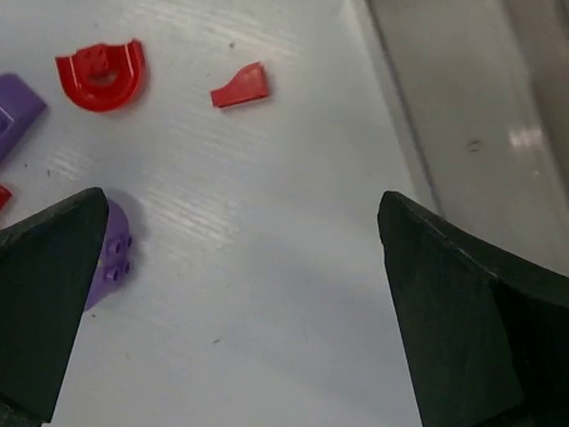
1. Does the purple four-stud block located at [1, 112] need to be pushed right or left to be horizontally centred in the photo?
right
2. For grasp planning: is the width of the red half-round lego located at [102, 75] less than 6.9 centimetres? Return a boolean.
True
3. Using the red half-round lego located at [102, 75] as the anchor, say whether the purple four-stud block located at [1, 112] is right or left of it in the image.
left
